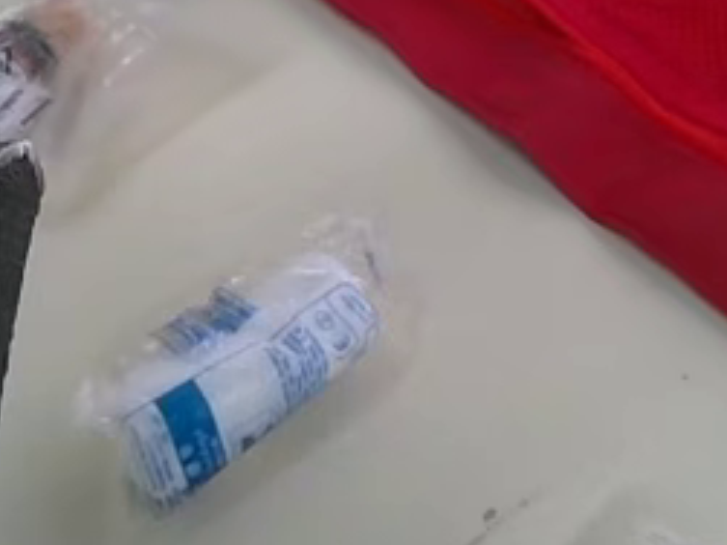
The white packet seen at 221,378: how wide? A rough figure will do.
Probably around 3 centimeters.
